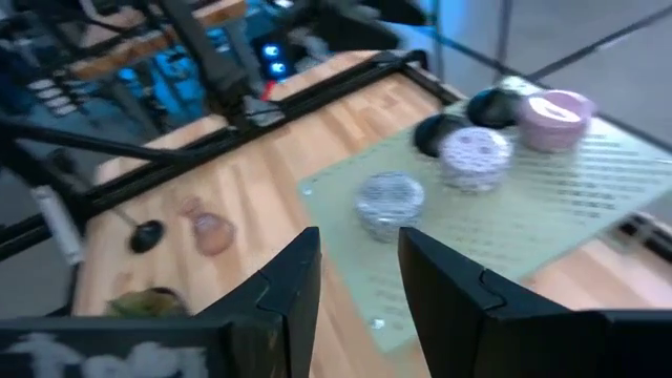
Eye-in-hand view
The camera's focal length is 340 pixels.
Operator: So which is further, point (122, 125) or point (382, 150)?
[A] point (122, 125) [B] point (382, 150)
Robot: A
Operator: Compute the depth of point (169, 109) in camera coordinates.
[A] 2.56 m [B] 1.62 m [C] 1.02 m
Robot: A
Operator: checking depth order, point (644, 307) or point (45, 36) nearer the camera?
[A] point (644, 307) [B] point (45, 36)
Robot: A
